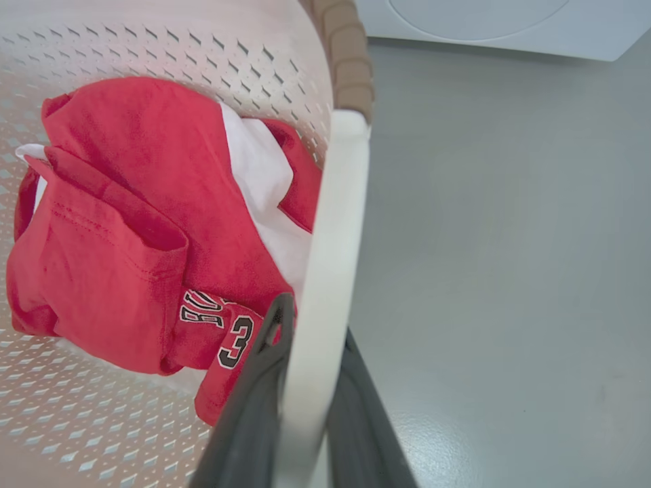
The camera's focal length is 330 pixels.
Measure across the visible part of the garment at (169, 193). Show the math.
Actual span ≈ 15.7 cm
Opposite edges: (91, 353), (214, 102)
Apparent span = √((214 - 91)² + (353 - 102)²) = 280 px
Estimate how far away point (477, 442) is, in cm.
20.6
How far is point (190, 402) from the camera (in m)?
0.22
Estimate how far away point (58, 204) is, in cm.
17.2
